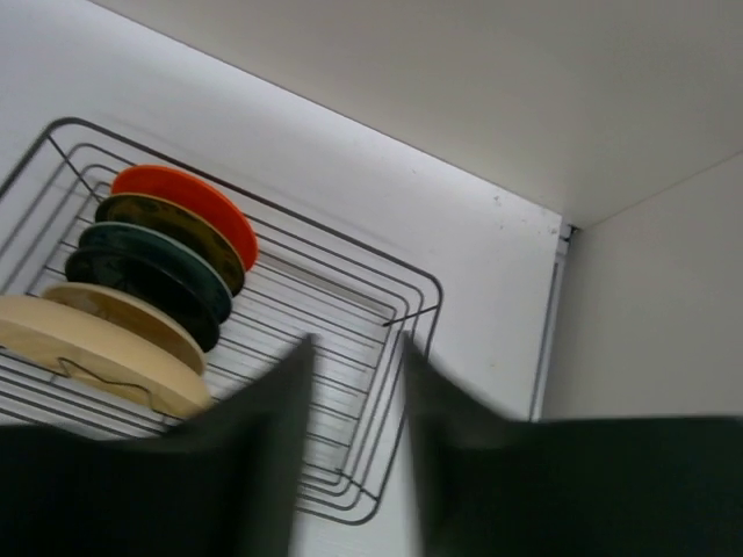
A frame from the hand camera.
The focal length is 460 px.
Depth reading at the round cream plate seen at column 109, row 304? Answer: 35.8cm
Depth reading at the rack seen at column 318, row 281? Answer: 55.7cm
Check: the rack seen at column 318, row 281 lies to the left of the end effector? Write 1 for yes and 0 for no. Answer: 1
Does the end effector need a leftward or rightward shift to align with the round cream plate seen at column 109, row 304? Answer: left
